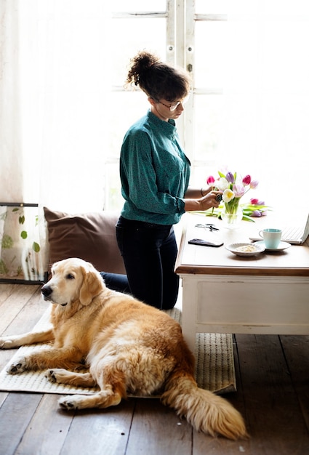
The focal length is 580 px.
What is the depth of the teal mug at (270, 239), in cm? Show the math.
Opposite edges: (259, 233), (281, 233)
Real size ≈ 9.4 cm
Size in pixels = 281 − 259 = 22 px
Distance from the camera = focal length × real size / size in pixels = 580 × 9.4 / 22 = 247.8 cm
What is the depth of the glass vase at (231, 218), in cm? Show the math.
Opposite edges: (238, 205), (238, 227)
Real size ≈ 10.6 cm
Size in pixels = 227 − 205 = 22 px
Distance from the camera = focal length × real size / size in pixels = 580 × 10.6 / 22 = 279.5 cm
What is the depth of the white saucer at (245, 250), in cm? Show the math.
Opposite edges: (227, 249), (265, 249)
Real size ≈ 16.1 cm
Size in pixels = 265 − 227 = 38 px
Distance from the camera = focal length × real size / size in pixels = 580 × 16.1 / 38 = 245.7 cm
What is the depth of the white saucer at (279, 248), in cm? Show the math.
Opposite edges: (253, 244), (290, 245)
Real size ≈ 15.9 cm
Size in pixels = √((290 − 253)² + (245 − 244)²) = 37 px
Distance from the camera = focal length × real size / size in pixels = 580 × 15.9 / 37 = 249.2 cm
